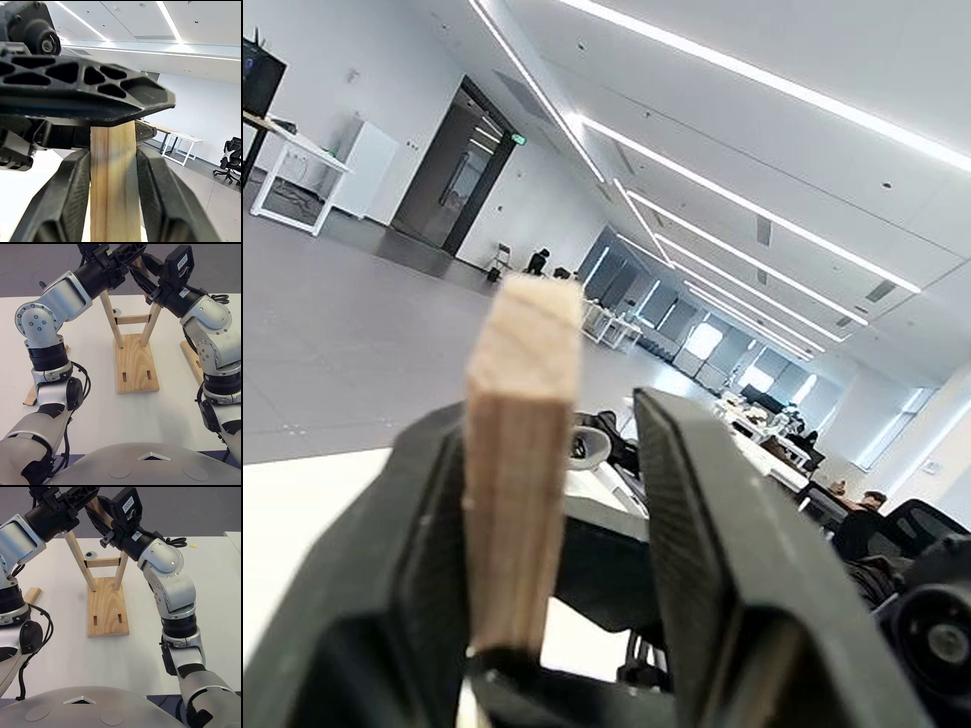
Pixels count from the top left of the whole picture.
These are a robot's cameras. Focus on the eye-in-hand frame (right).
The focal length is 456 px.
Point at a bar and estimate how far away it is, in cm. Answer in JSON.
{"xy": [519, 457], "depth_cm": 7.2}
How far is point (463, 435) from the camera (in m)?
0.074
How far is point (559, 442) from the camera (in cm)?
7.2
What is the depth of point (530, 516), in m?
0.077
